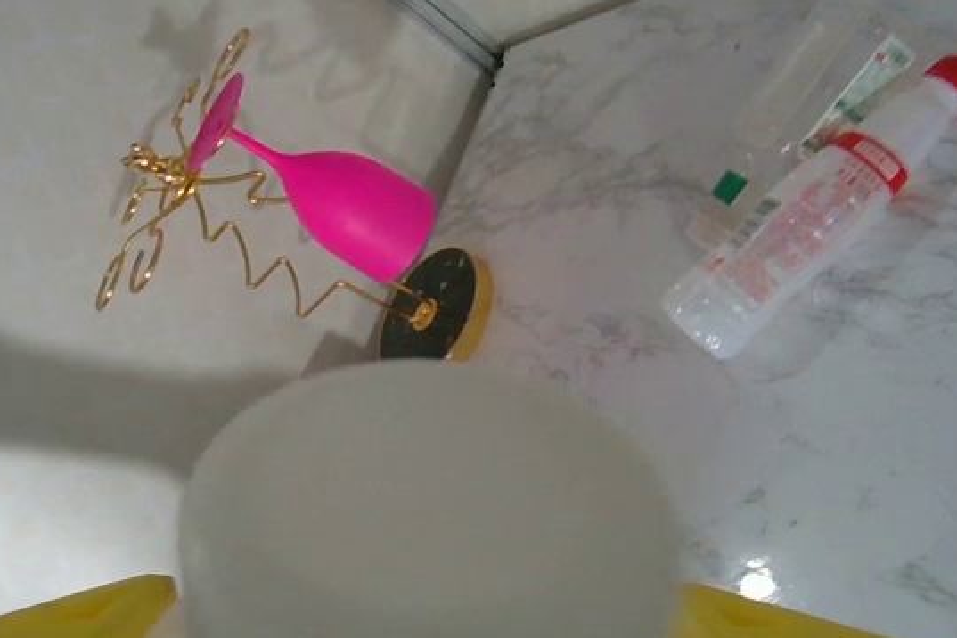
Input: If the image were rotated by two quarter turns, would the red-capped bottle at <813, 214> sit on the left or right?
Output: left
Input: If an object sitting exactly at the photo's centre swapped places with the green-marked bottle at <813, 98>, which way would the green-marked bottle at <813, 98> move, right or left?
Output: left
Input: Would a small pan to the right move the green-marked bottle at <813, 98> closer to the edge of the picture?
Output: no
